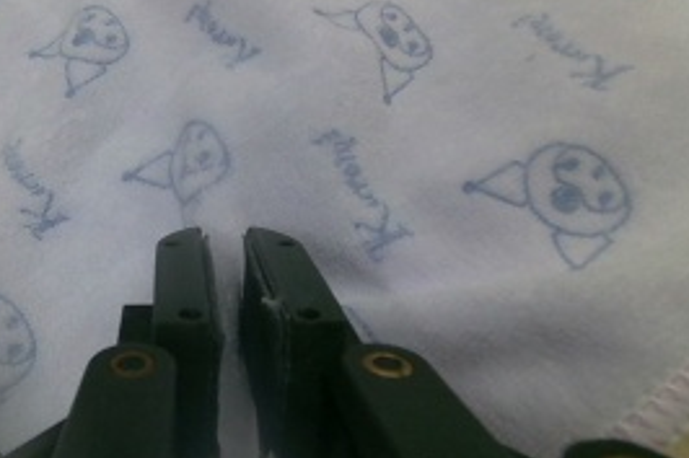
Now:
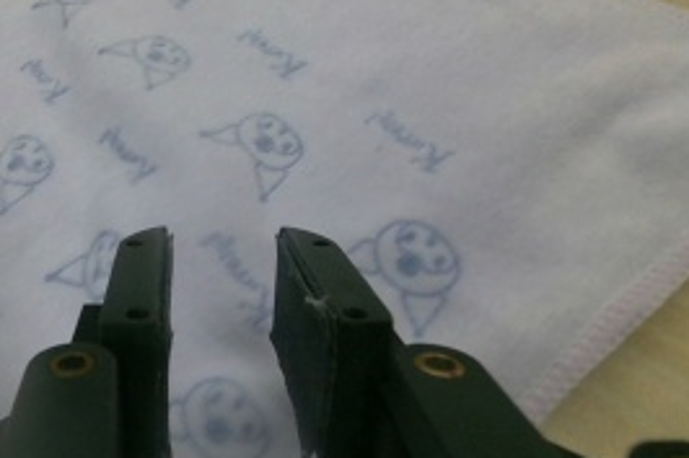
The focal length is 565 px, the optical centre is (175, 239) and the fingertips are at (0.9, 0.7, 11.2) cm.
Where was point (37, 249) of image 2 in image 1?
[113, 142]
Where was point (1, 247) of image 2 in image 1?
[68, 137]
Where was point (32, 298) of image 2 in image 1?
[107, 200]
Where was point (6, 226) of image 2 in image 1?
[74, 112]
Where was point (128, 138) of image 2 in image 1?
[222, 15]
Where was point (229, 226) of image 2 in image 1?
[349, 124]
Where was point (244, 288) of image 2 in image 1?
[362, 203]
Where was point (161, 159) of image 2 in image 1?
[266, 38]
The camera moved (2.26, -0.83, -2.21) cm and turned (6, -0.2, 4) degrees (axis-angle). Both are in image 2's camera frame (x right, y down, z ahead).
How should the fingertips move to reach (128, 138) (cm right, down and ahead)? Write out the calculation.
Match in image 1: (222, 15)
Lens distortion: small
With the camera's turn undone = (222, 15) rotated by (-6, 0.2, -4) degrees = (209, 78)
Disparity in x = 209 - 128 = 81 px
Pixels from centre = 209 - 175 = 34 px
Depth = (focal length · move right - pixels from centre · move ahead) / disparity = (565 · 2.26 - 34 · (-2.21)) / 81 = (1276.9 - (-75.14)) / 81 = 1352.04 / 81 = 16.7 cm
Right of the camera = (x - centre x) · depth / focal length = (128 - 175) · 16.7 / 565 = -1.4 cm
Down from the camera = (y - centre y) · depth / focal length = (138 - 239) · 16.7 / 565 = -3.0 cm
Offset = (right, down, depth) - fingertips = (-1.4, -3.0, 16.7) - (0.9, 0.7, 11.2) = (-2.3, -3.7, 5.5) cm
If I closed now, would that point be between the fingertips? no
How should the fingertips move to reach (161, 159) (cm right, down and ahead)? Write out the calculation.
Match in image 1: (266, 38)
Lens distortion: small
With the camera's turn undone = (266, 38) rotated by (-6, 0.2, -4) degrees = (253, 97)
Disparity in x = 253 - 161 = 92 px
Pixels from centre = 253 - 175 = 78 px
Depth = (focal length · move right - pixels from centre · move ahead) / disparity = (565 · 2.26 - 78 · (-2.21)) / 92 = (1276.9 - (-172.38)) / 92 = 1449.28 / 92 = 15.8 cm
Right of the camera = (x - centre x) · depth / focal length = (161 - 175) · 15.8 / 565 = -0.4 cm
Down from the camera = (y - centre y) · depth / focal length = (159 - 239) · 15.8 / 565 = -2.2 cm
Offset = (right, down, depth) - fingertips = (-0.4, -2.2, 15.8) - (0.9, 0.7, 11.2) = (-1.3, -2.9, 4.6) cm
If I closed now, would that point be between the fingertips? no
